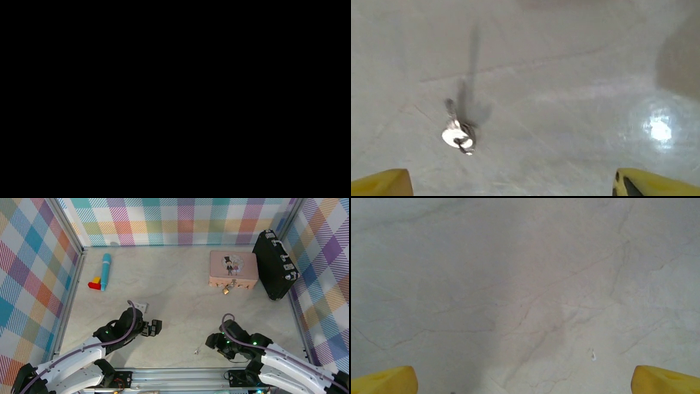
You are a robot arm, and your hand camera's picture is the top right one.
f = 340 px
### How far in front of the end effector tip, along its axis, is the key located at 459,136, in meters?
0.068 meters

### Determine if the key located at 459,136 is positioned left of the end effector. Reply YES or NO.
YES

